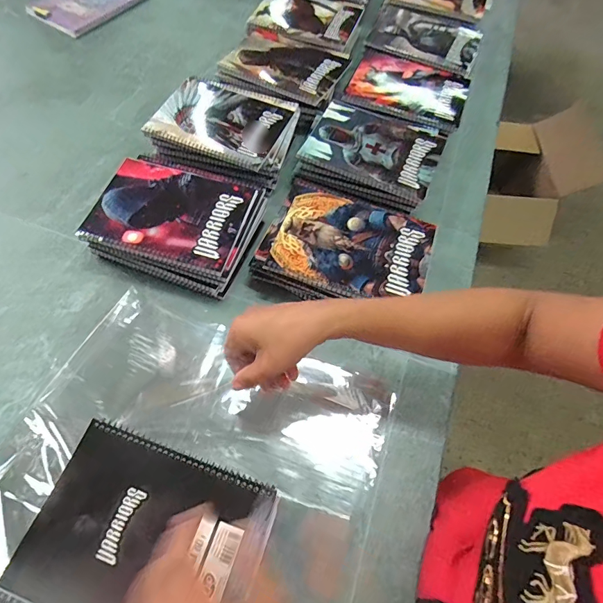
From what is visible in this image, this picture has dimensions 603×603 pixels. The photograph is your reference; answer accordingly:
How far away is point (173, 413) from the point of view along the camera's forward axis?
0.465 metres

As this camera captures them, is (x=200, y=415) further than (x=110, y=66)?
No

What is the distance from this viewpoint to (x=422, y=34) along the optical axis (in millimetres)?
789

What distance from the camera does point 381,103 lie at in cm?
67.6

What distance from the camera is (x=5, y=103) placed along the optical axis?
27.83 inches

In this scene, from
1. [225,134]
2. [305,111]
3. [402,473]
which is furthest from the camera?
[305,111]

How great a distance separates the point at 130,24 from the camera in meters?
0.861

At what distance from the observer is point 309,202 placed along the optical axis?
1.837 feet

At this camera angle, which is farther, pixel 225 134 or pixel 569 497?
pixel 225 134

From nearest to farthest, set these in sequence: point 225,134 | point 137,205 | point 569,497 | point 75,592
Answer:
point 569,497 < point 75,592 < point 137,205 < point 225,134

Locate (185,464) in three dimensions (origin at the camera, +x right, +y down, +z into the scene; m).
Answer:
(-0.113, 0.158, 0.388)

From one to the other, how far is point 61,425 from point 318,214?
406 mm

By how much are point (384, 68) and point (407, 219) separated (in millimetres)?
352

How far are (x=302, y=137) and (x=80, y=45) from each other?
54.2 cm

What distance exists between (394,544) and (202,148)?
563mm

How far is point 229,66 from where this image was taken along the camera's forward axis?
0.694 meters

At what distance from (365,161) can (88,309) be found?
0.446 m

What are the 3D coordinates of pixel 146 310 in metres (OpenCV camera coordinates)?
(-0.205, 0.012, 0.525)

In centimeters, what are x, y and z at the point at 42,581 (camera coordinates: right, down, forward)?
(-21.9, 23.7, 33.2)

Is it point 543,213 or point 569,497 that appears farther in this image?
point 543,213

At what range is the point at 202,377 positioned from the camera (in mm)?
494

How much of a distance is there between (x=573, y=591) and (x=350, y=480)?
252mm

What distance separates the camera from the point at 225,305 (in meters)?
0.537
